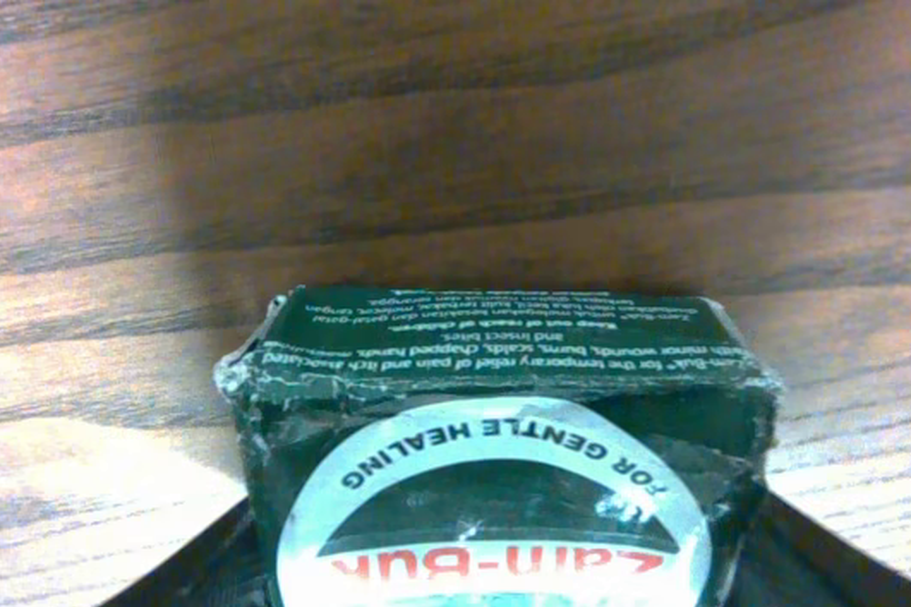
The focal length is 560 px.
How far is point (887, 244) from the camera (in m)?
0.081
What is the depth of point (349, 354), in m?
0.065
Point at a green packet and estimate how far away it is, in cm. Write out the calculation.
Pixel: (505, 439)
Edge pixels: (242, 450), (763, 452)
Apparent size = sqrt((763 - 242)^2 + (452 - 450)^2) = 521 px
Actual size ≈ 6.0 cm
Depth = focal length * actual size / apparent size = 560 * 6.0 / 521 = 6.4 cm
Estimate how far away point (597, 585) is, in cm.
6.6
